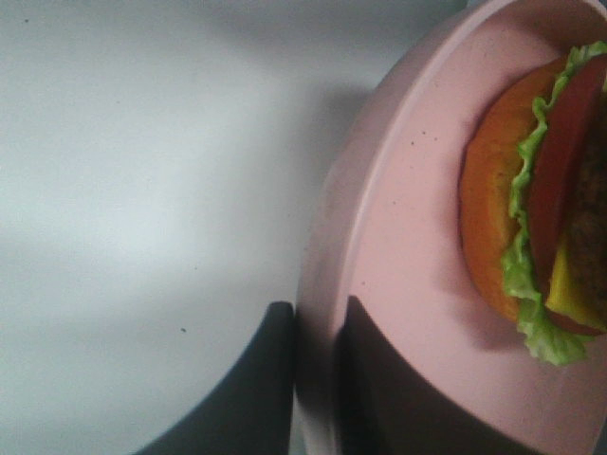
The camera's distance to the point at (x=308, y=409) comes out to 9.7 centimeters.
Between the point at (x=176, y=209) and the point at (x=251, y=347), the one more in the foreground is the point at (x=251, y=347).
Of the point at (x=157, y=46) and the point at (x=207, y=334), the one with the larger depth is the point at (x=207, y=334).
As the crow flies, the point at (x=251, y=347) to the point at (x=176, y=209) is 11.2 centimeters.
The real-world distance between the point at (x=157, y=46) and the point at (x=156, y=293) is approximately 9.5 centimeters.
